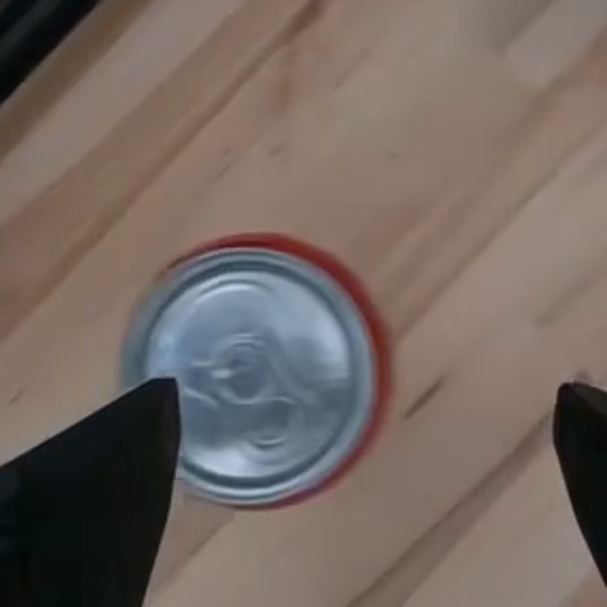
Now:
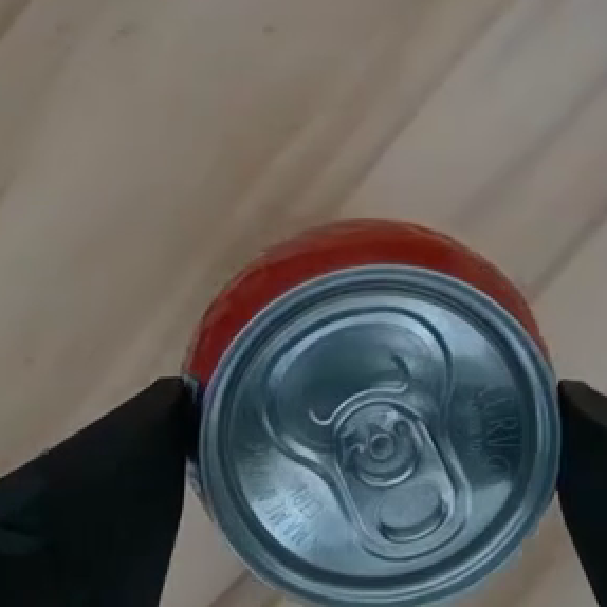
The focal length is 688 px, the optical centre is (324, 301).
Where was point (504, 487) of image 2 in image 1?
moved
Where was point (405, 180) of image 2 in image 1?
[493, 281]
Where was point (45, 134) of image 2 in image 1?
[206, 225]
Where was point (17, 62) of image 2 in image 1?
[192, 169]
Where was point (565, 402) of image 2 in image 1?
on the gripper
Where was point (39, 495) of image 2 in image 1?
on the gripper
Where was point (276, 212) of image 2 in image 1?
[384, 299]
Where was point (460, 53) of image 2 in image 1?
[543, 182]
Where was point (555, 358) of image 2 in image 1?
out of view
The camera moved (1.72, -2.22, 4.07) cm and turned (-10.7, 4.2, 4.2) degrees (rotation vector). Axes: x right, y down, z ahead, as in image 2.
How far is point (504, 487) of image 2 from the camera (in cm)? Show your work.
Same point in image 1: it moved, so can't triangulate
Depth ~ 10.0 cm
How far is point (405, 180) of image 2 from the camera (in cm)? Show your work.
Same point in image 1: (493, 281)
Lens distortion: small
Corrected for the turn = (493, 281) rotated by (10.7, -4.2, -4.2) degrees = (437, 141)
Disparity in y = 141 - 180 = -39 px
Pixels from centre = 141 - 301 = -160 px
Depth = (focal length * move down - pixels from centre * move ahead) / disparity = (688 * (-2.22) - (-160) * 4.07) / (-39) = (-1527.36 - (-651.2)) / (-39) = -876.16 / (-39) = 22.5 cm
